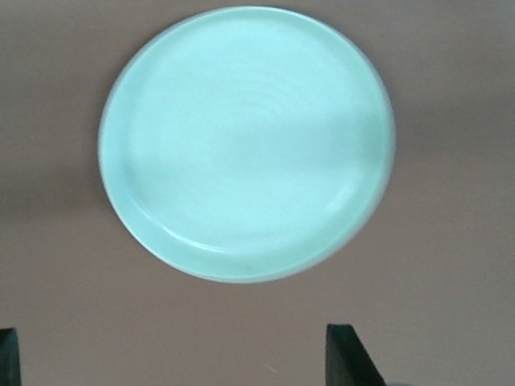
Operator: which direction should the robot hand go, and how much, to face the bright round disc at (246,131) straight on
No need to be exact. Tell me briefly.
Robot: Go 4 cm right and 5 cm up.
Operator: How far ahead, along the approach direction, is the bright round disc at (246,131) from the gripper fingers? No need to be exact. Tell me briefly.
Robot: Something like 19 cm.
